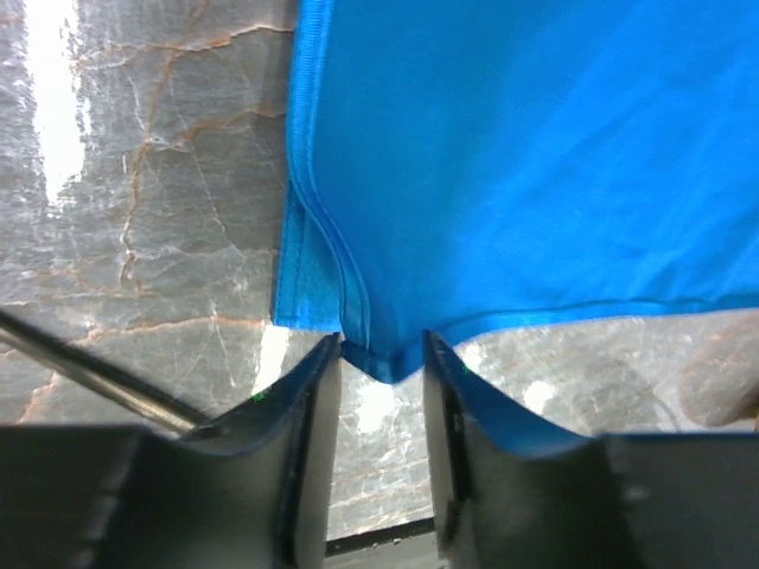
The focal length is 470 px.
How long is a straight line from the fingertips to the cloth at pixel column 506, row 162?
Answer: About 75 mm from the cloth at pixel column 506, row 162.
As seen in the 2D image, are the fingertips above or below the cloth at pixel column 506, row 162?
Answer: The fingertips appear below the cloth at pixel column 506, row 162 in the 2D image.
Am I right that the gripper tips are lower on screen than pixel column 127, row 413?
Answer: No.
